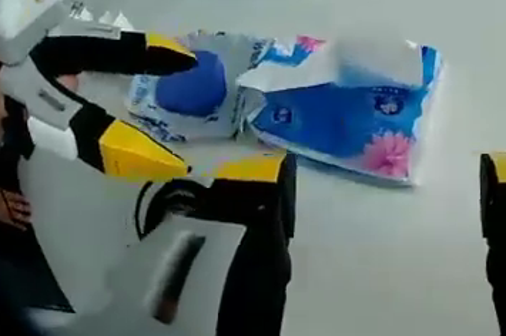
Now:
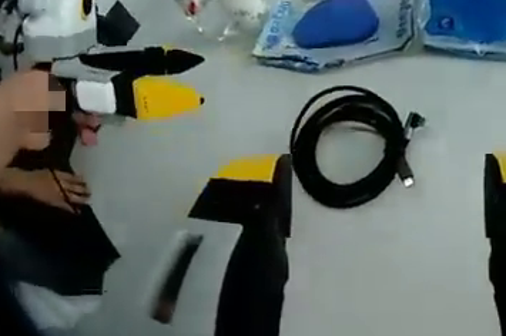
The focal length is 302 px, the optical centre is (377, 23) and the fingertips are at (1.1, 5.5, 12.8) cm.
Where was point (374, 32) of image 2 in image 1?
[217, 105]
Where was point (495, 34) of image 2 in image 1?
[342, 142]
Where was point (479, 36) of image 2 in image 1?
[322, 140]
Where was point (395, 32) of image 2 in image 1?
[231, 115]
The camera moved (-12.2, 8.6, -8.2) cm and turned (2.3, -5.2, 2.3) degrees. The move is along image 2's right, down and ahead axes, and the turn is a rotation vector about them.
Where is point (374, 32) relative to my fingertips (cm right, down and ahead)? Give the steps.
Same point in image 1: (217, 105)
Lens distortion: too large to triangulate
Depth ≈ 35.1 cm
Right of the camera = (x − centre x) × depth / focal length = (374 − 377) × 35.1 / 302 = -0.3 cm
Down from the camera = (y − centre y) × depth / focal length = (32 − 23) × 35.1 / 302 = 1.0 cm
Offset = (right, down, depth) − fingertips = (-0.3, 1.0, 35.1) − (1.1, 5.5, 12.8) = (-1.4, -4.5, 22.3) cm
Is that point where the fingertips would close? no
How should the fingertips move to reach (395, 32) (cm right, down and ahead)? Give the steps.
Same point in image 1: (231, 115)
Lens distortion: too large to triangulate
Depth ≈ 34.2 cm
Right of the camera = (x − centre x) × depth / focal length = (395 − 377) × 34.2 / 302 = 2.0 cm
Down from the camera = (y − centre y) × depth / focal length = (32 − 23) × 34.2 / 302 = 1.0 cm
Offset = (right, down, depth) − fingertips = (2.0, 1.0, 34.2) − (1.1, 5.5, 12.8) = (0.9, -4.5, 21.4) cm
Is that point where the fingertips would close? no
